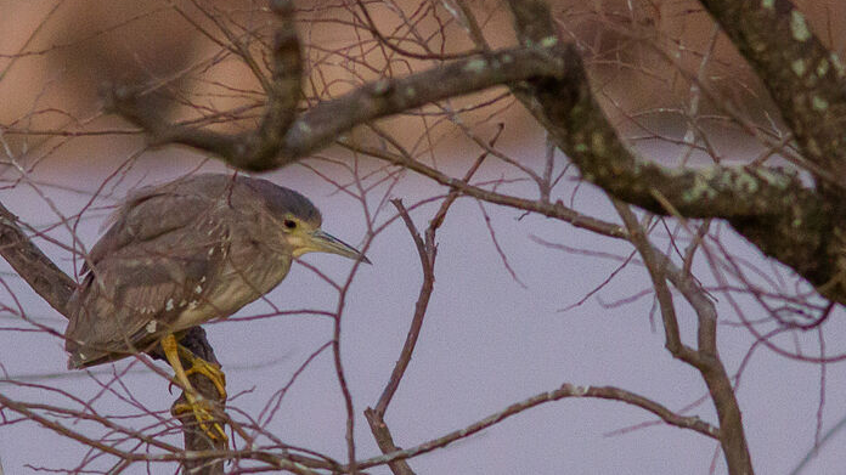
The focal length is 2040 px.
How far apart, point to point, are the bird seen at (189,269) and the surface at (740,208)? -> About 0.90 m
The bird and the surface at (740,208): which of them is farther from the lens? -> The bird
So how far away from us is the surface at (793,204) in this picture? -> About 1.65 m
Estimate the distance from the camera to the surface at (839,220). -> About 1.66 m
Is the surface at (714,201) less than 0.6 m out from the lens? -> No
